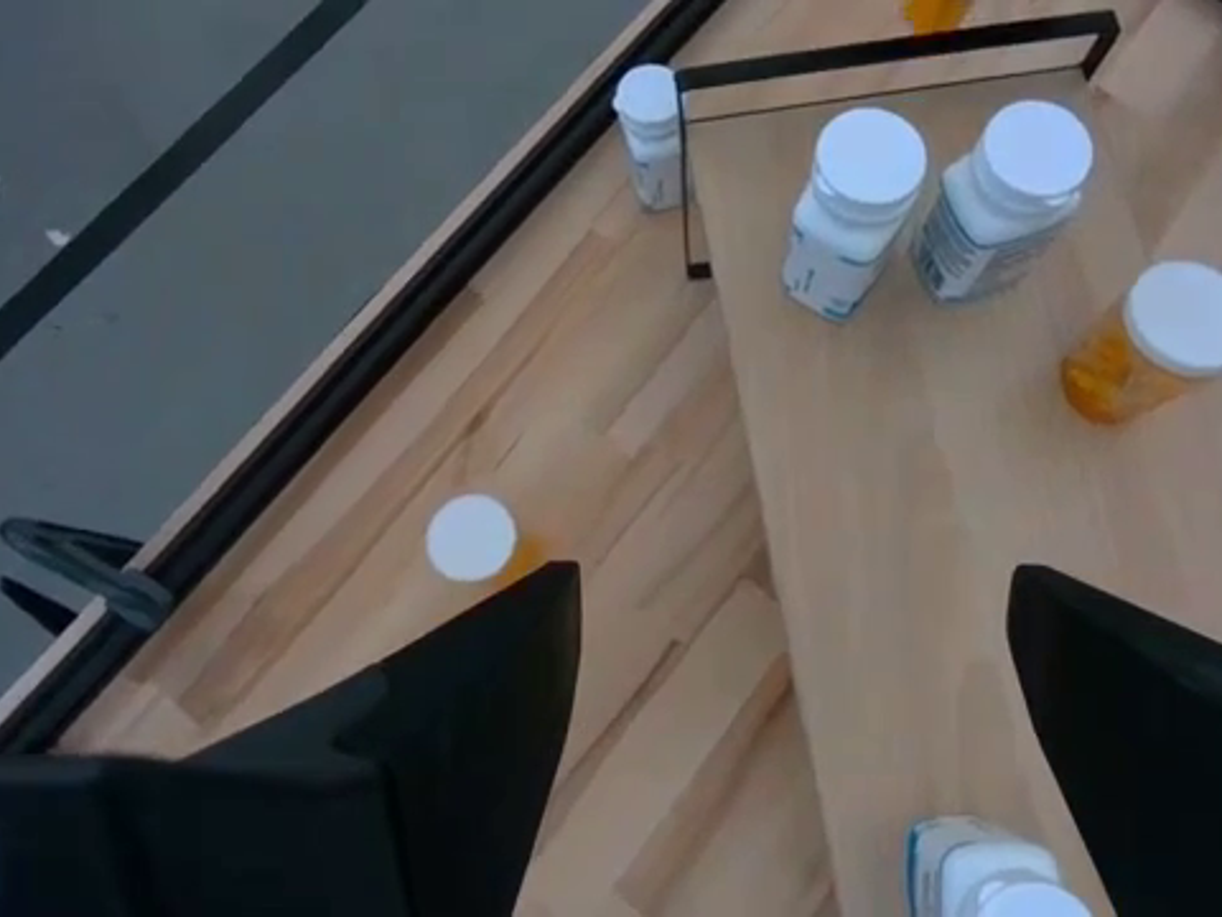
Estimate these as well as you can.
the white bottle located at x=859, y=199_width:
37 millimetres.
the white cap located at x=467, y=536 width across:
45 millimetres.
farther from viewpoint the white cap located at x=467, y=536 vs the white bottle located at x=859, y=199:
The white cap.
true length of the white bottle located at x=859, y=199:
84 millimetres.
